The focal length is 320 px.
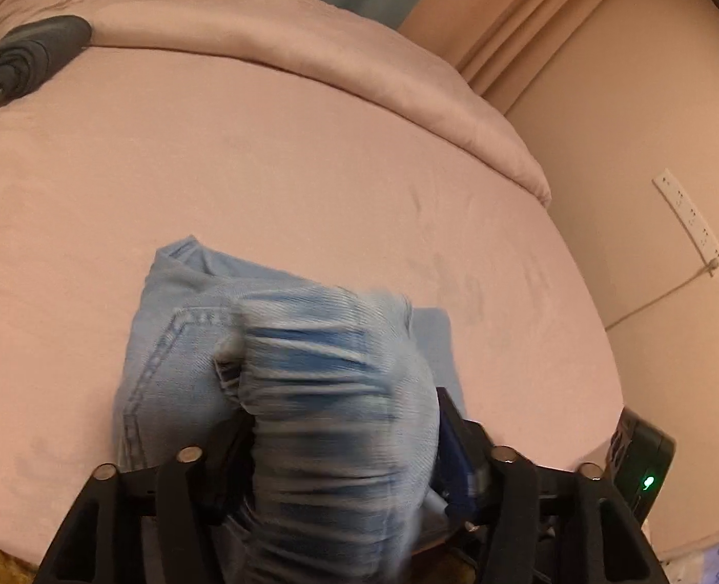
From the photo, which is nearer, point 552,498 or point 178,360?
point 552,498

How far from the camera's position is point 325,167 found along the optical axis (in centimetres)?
34.8

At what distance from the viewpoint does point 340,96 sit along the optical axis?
1.668ft

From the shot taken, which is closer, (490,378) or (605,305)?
(490,378)

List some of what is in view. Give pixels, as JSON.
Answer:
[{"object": "white power strip", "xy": [689, 222]}]

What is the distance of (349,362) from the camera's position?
8.6 centimetres

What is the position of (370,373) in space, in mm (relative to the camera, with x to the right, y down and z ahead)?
(3, 23, 86)

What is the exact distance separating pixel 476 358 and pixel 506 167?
2.109ft

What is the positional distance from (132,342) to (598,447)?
59.1 cm

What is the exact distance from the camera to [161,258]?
17.7 cm

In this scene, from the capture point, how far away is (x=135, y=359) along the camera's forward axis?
5.41 inches

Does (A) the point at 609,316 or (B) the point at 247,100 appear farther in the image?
(A) the point at 609,316

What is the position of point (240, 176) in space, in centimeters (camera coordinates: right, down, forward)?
(-11.3, -11.2, 27.4)

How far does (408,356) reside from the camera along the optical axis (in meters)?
0.097

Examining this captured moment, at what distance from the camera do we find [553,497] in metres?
0.057

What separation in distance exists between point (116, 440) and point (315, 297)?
0.460 ft

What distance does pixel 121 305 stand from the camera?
16.0 centimetres

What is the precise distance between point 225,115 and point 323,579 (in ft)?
1.403
